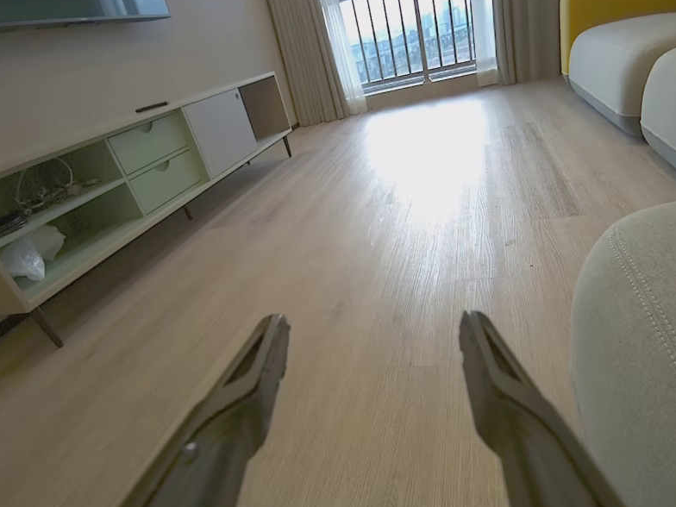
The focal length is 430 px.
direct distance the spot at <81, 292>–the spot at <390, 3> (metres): 3.06
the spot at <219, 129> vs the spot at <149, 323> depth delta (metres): 0.74
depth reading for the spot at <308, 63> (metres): 3.49
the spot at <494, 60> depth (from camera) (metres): 3.27
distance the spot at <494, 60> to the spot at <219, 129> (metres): 2.37
